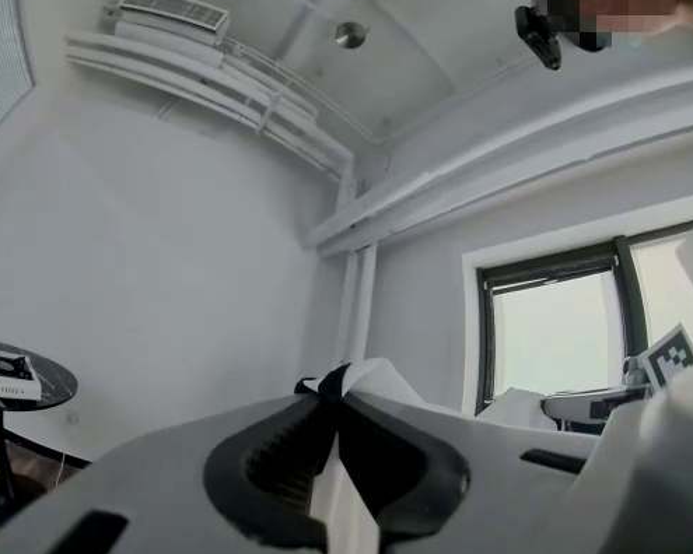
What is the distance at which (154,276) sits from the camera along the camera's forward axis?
3.527 feet

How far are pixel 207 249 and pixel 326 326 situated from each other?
119.6 centimetres

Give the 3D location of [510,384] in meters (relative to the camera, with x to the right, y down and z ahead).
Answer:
(1.051, 0.658, 1.072)

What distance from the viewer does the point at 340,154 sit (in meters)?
1.777

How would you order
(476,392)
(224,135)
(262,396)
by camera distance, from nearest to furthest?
(476,392)
(262,396)
(224,135)

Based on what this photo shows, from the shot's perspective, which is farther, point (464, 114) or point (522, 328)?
point (464, 114)

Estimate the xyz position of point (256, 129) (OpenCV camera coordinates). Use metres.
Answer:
(-0.743, -1.287, 1.525)

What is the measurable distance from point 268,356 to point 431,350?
1.164 meters

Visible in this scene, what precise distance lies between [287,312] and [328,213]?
3.796ft

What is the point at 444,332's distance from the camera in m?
1.191

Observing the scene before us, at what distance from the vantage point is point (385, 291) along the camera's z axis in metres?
1.659

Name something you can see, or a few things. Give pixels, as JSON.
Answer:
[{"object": "clothing", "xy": [352, 536]}]

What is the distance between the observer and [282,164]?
1.954m

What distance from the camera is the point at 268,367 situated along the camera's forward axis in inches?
57.16

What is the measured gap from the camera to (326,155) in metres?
1.848

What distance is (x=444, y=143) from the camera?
4.787 ft

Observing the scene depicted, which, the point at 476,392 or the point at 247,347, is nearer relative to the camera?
the point at 476,392

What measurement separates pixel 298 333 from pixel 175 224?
4.214 feet
